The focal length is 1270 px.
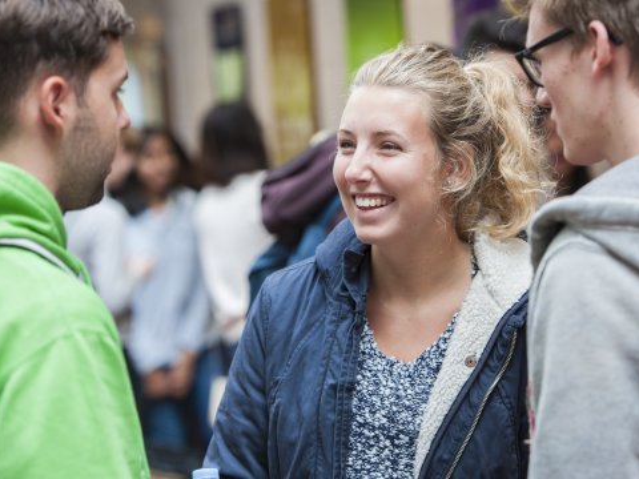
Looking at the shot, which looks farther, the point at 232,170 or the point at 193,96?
the point at 193,96

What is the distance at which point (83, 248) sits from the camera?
21.8 feet

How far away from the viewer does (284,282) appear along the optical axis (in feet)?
9.57

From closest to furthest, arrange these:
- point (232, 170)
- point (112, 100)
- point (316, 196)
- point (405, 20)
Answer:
point (112, 100), point (316, 196), point (232, 170), point (405, 20)

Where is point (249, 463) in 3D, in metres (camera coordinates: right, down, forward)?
(-0.15, 0.49, 2.80)

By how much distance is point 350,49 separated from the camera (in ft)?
28.9

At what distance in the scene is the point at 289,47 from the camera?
973 cm

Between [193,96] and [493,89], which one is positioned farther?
[193,96]

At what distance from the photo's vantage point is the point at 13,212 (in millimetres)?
2267

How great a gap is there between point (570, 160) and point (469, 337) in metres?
0.62

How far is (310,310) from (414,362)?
10.3 inches

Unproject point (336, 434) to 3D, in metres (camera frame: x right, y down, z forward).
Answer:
(0.04, 0.42, 2.70)

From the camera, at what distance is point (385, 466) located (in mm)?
2700

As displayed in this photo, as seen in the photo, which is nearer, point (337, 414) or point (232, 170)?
point (337, 414)

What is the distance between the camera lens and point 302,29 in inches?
374

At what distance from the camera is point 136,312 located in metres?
7.62

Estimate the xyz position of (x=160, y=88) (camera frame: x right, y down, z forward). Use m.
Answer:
(-1.56, -1.48, 12.46)

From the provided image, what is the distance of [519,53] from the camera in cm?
227

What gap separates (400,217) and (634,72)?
0.90 m

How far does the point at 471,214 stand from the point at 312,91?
258 inches

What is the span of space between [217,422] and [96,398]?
79cm

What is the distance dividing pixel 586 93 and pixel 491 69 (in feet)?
3.16

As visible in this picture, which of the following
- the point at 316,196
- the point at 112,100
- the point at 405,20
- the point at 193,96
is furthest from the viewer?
the point at 193,96
